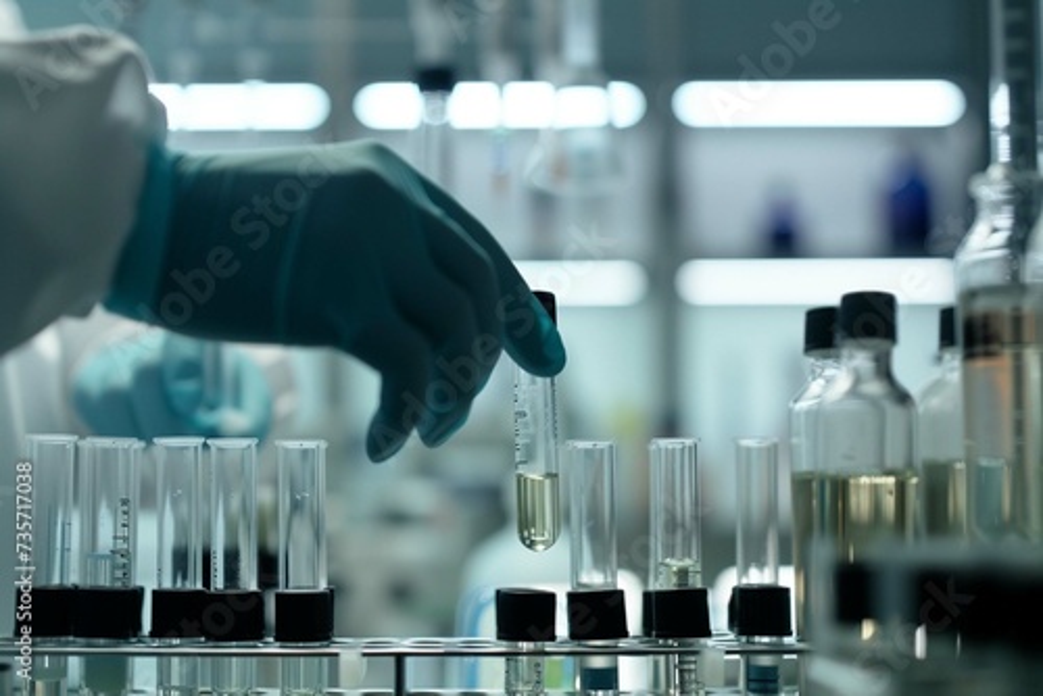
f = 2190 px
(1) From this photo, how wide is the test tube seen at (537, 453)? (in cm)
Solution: 1.7 cm
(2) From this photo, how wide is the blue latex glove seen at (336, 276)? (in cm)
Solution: 9.3 cm
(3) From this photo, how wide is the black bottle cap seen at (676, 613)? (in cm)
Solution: 2.6 cm
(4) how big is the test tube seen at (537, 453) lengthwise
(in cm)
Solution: 10.8 cm
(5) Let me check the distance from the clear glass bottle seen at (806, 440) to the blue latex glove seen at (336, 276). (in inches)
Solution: 9.1 in
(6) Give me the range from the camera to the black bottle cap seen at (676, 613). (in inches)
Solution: 33.6 in
